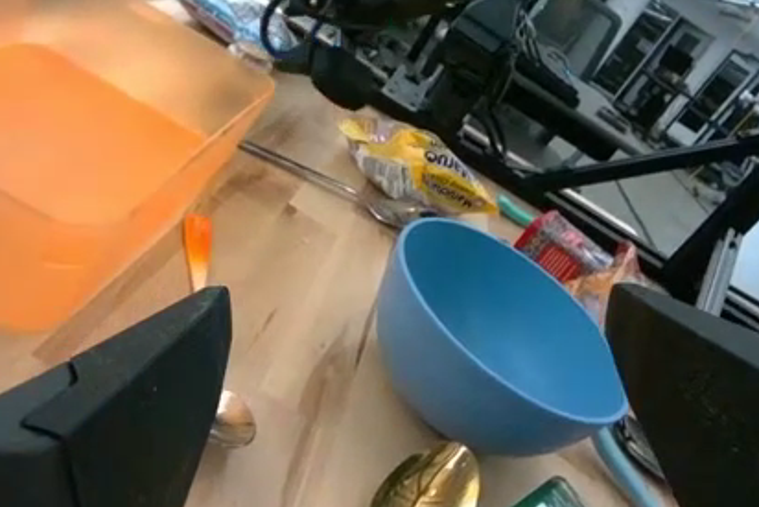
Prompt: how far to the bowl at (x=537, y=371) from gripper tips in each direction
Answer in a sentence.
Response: In the tool frame, the bowl at (x=537, y=371) is offset from the fingertips by 3.7 inches to the right, 6.7 inches down and 8.6 inches forward.

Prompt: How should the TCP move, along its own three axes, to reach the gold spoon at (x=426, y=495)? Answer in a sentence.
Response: To land the fingertips on the gold spoon at (x=426, y=495), translate the gripper 0.5 inches to the right, 5.6 inches down and 3.7 inches forward.

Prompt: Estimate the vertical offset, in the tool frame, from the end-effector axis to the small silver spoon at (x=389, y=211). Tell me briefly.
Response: You'd move 4.9 inches down.

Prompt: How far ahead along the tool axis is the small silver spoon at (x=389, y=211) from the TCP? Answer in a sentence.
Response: The forward distance from the fingertips along the gripper's axis to the small silver spoon at (x=389, y=211) is 15.0 inches.

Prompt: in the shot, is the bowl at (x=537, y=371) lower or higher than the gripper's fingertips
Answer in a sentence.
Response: The bowl at (x=537, y=371) is lower in the shot.

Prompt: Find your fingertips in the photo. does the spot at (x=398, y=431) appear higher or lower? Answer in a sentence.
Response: In the photo, the spot at (x=398, y=431) appears lower than the fingertips.

